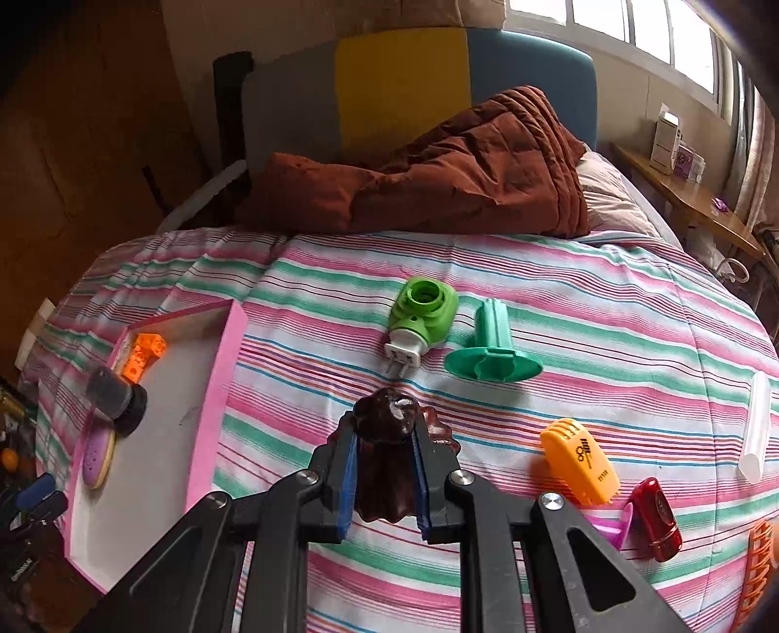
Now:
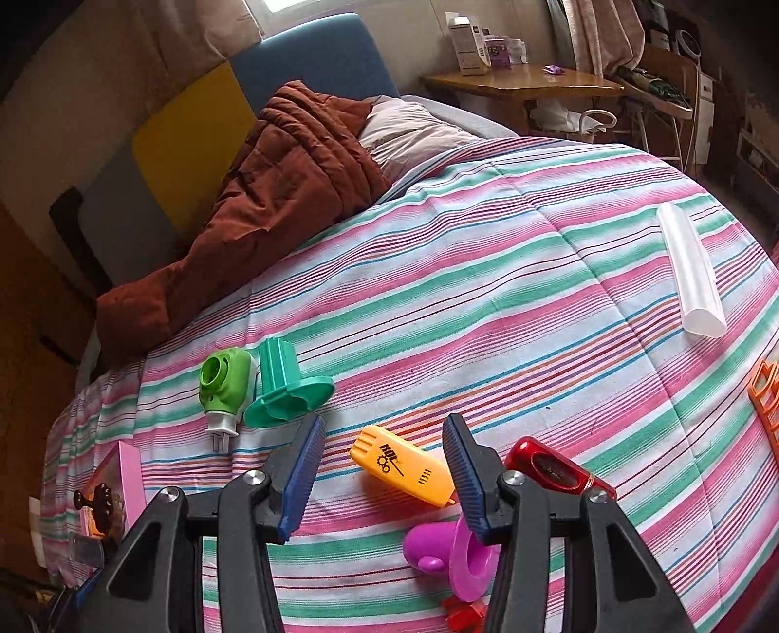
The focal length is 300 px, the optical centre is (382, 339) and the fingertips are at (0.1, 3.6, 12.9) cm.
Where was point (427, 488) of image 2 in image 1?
[601, 485]
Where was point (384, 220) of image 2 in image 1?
[588, 260]
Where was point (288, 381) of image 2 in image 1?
[510, 346]
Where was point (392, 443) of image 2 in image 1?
[589, 440]
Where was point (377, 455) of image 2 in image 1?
[577, 444]
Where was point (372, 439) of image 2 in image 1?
[575, 430]
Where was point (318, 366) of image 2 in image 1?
[520, 347]
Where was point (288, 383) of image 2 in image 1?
[513, 349]
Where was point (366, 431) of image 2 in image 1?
[570, 422]
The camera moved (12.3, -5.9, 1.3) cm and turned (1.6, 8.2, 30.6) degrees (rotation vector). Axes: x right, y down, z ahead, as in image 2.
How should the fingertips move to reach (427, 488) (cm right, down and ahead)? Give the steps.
In image 1: (601, 485)
Lens distortion: too large to triangulate
Depth ≈ 14.0 cm
Right of the camera ≈ 2.3 cm
Down from the camera ≈ 7.6 cm
From the fingertips = (right, down, depth) − fingertips = (2.3, 7.6, 14.0) − (0.1, 3.6, 12.9) = (2.2, 4.0, 1.1) cm
If I closed now, would that point be between the fingertips? no
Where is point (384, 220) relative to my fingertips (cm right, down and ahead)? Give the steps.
In image 1: (588, 260)
Lens distortion: too large to triangulate
Depth ≈ 30.8 cm
Right of the camera ≈ 0.2 cm
Down from the camera ≈ -13.0 cm
From the fingertips = (right, down, depth) − fingertips = (0.2, -13.0, 30.8) − (0.1, 3.6, 12.9) = (0.1, -16.6, 17.9) cm
If I closed now, would that point be between the fingertips? no
